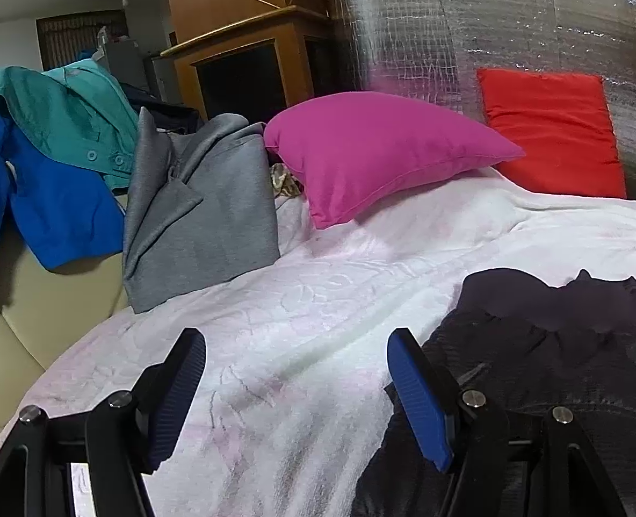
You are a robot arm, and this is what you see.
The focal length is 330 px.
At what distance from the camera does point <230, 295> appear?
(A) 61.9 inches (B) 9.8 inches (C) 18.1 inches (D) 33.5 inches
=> C
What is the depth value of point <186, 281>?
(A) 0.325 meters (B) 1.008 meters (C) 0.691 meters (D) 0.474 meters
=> D
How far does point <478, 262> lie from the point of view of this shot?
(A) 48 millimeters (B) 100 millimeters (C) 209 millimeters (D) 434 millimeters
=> D
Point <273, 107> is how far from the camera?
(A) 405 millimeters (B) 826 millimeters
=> B
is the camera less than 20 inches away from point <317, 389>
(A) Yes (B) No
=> A
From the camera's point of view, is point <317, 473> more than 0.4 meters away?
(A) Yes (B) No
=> B
